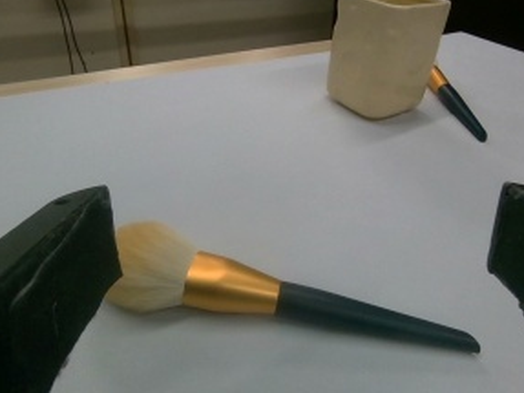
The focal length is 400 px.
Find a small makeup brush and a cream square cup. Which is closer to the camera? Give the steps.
Small makeup brush: pixel (453, 103), depth ≈ 41.5 cm
Cream square cup: pixel (386, 50), depth ≈ 34.6 cm
Depths: 34.6 < 41.5
Closer to the camera: cream square cup
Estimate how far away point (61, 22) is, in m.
1.320
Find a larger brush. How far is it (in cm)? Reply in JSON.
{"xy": [241, 287], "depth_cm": 19.8}
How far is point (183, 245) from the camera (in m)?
0.207
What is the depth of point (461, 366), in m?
0.193
